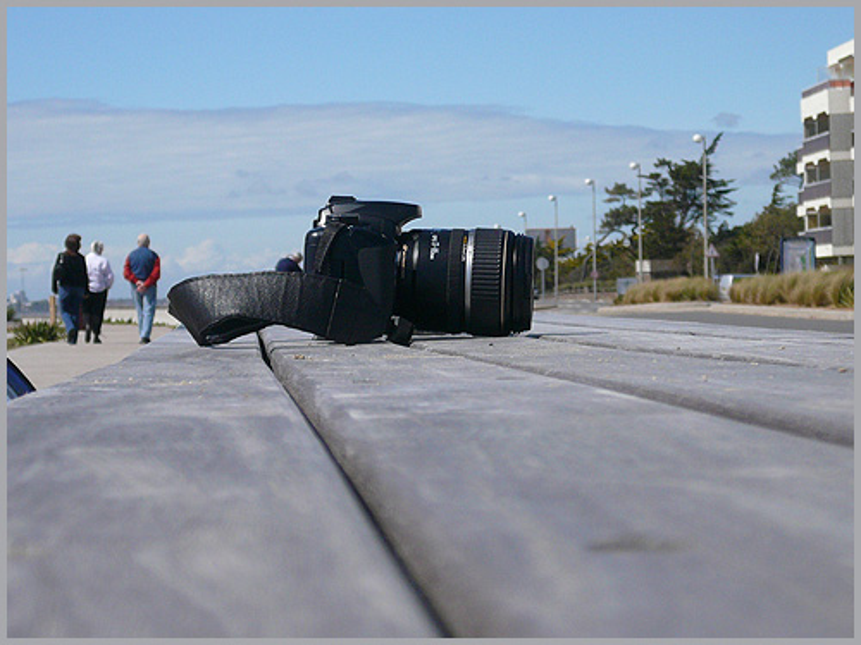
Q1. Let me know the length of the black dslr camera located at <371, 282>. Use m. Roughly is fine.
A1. Around 0.3 m.

